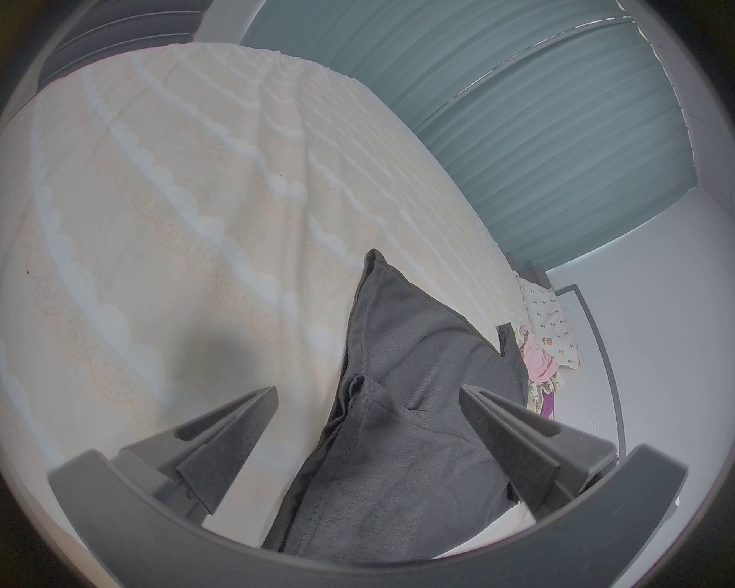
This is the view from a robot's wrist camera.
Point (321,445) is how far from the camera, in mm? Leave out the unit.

96

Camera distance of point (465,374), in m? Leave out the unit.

0.234

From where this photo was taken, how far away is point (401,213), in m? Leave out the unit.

0.292

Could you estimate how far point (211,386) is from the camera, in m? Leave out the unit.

0.077

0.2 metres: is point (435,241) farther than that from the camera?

Yes

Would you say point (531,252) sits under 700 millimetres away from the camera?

No

